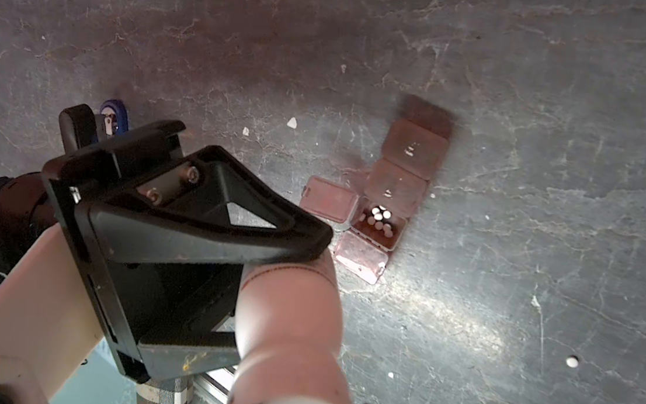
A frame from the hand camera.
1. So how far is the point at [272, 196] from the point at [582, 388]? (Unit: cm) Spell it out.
Twenty-six centimetres.
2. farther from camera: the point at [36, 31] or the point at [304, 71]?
The point at [36, 31].
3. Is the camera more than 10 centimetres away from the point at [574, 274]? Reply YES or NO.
YES.
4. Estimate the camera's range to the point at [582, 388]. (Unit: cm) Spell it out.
Twenty-eight centimetres.
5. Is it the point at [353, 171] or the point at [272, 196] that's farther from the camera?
The point at [353, 171].
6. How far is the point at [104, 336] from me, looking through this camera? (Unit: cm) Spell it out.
Seventeen centimetres.
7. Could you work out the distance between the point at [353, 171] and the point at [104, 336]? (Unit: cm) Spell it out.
Twenty-one centimetres.
